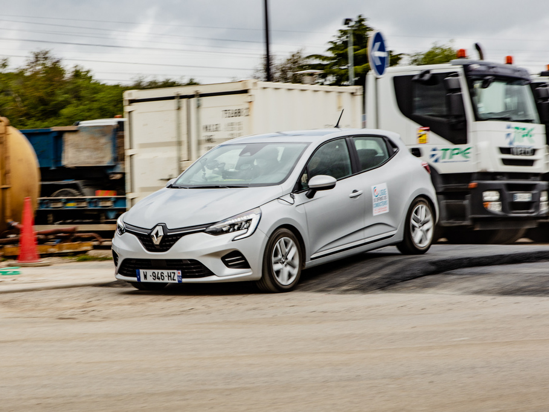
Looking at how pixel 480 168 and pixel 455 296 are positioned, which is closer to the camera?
pixel 455 296

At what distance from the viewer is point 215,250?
7.59 m

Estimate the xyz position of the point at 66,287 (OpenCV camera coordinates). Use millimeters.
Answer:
(-2317, 913, 8893)

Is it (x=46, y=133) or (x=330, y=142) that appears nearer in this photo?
(x=330, y=142)

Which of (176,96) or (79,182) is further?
(79,182)

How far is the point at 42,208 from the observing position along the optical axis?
1766 centimetres

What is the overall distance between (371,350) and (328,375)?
735 millimetres

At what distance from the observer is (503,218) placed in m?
12.4

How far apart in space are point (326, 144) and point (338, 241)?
111 cm

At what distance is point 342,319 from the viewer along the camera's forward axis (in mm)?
6392

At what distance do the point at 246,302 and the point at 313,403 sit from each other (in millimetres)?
3433

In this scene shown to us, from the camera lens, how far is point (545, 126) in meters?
13.3

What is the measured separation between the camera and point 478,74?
12.3 m

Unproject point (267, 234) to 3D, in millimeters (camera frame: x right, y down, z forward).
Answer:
(-65, 273, 7781)

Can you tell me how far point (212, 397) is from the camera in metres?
4.11

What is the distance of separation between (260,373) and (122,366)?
0.86 m

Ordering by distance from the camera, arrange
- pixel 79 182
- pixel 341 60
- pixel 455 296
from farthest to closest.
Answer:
1. pixel 341 60
2. pixel 79 182
3. pixel 455 296

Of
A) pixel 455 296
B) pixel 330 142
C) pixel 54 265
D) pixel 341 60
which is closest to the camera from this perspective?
pixel 455 296

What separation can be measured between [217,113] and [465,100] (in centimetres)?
393

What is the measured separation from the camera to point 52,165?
60.4ft

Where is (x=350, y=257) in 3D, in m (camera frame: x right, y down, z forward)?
(0.95, 0.64, 9.96)

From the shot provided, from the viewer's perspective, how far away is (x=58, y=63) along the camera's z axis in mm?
49625

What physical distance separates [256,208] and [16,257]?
6259 mm
